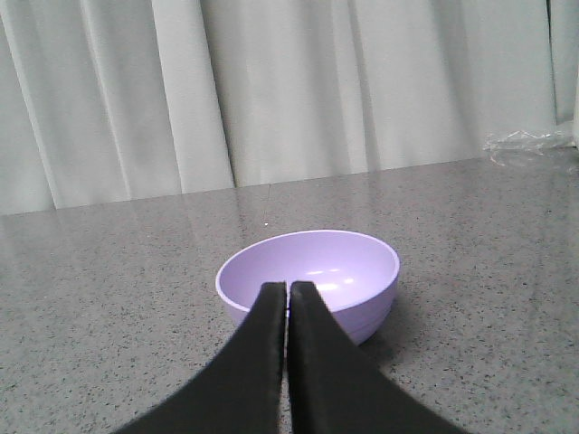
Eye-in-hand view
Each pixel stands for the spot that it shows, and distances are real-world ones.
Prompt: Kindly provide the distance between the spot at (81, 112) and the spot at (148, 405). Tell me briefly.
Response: The distance is about 0.613 metres.

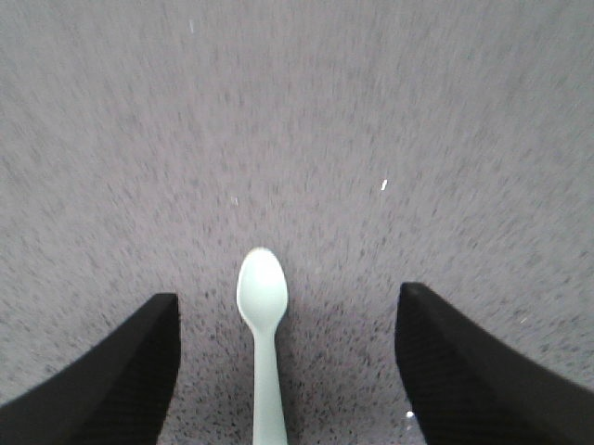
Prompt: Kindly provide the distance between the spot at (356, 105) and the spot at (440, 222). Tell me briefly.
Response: The distance is about 0.129 metres.

